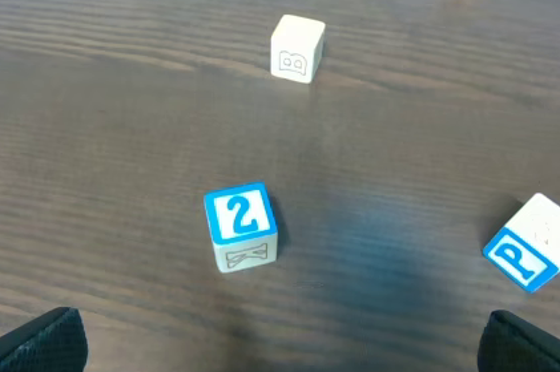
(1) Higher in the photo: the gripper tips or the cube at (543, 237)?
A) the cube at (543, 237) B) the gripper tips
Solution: A)
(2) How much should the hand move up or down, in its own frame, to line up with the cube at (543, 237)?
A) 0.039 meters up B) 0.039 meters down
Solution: B)
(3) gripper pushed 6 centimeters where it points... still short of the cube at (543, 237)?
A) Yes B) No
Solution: A)
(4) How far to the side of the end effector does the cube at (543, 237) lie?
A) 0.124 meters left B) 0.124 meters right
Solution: B)
